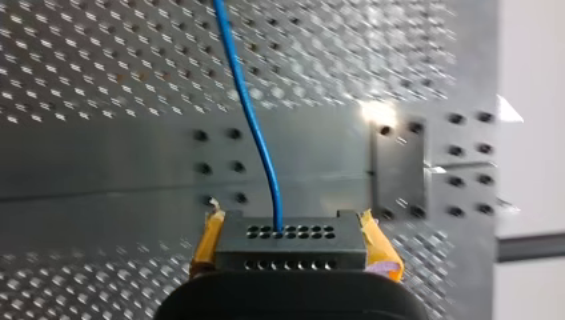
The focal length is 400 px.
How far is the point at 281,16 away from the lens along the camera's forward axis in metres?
0.352

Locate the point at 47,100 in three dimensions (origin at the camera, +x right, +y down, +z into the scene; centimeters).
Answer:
(-20.4, -6.1, 34.6)

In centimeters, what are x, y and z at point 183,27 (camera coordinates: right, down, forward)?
(-8.7, -12.4, 34.7)

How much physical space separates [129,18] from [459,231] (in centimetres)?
36.6

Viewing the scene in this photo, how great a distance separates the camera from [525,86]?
0.405 meters

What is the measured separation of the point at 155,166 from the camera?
1.199ft

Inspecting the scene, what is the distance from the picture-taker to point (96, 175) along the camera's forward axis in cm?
36.2

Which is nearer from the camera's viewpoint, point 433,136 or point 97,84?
point 97,84

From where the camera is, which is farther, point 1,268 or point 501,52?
point 501,52

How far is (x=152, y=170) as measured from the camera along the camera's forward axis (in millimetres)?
366

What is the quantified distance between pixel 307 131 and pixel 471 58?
167 millimetres

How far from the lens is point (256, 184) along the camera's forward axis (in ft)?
1.239

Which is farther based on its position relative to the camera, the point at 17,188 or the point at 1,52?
the point at 17,188

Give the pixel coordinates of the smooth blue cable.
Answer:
(249, 114)

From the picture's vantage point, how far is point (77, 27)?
338 mm

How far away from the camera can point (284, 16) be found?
352mm

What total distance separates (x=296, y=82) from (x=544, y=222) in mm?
326

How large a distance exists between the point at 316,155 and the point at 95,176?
0.202 m
